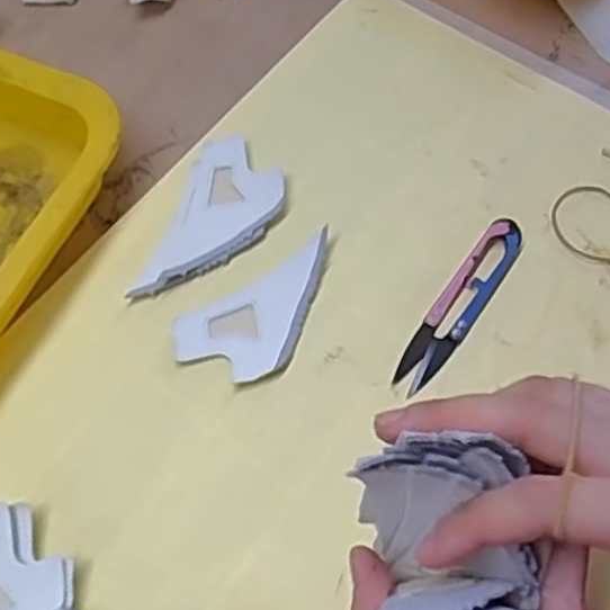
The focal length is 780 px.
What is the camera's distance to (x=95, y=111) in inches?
15.21

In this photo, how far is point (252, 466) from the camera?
362 millimetres

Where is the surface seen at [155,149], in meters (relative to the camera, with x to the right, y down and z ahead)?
(-0.080, -0.085, 0.427)

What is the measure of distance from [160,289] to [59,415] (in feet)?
0.234

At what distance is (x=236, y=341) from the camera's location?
379 mm

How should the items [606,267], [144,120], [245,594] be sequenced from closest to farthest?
[245,594] < [606,267] < [144,120]

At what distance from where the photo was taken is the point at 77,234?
409 mm

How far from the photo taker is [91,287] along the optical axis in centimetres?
39.6

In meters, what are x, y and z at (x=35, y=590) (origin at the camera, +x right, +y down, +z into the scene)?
(-0.105, 0.111, 0.339)

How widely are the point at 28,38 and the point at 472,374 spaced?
317mm

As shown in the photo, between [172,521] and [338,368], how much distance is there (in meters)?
0.096

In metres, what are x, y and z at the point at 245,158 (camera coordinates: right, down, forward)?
(-0.031, -0.078, 0.412)

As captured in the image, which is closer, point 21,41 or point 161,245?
point 161,245

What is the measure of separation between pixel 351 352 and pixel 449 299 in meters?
0.055

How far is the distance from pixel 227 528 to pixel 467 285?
6.12 inches

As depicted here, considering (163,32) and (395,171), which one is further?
(163,32)

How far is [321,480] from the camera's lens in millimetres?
361

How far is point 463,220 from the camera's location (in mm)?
401

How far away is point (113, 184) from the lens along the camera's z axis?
1.378ft

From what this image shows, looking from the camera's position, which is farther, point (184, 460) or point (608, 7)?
point (608, 7)

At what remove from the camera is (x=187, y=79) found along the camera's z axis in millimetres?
445

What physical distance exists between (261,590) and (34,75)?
0.871 feet

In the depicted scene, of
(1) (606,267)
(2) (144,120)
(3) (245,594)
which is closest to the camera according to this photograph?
(3) (245,594)
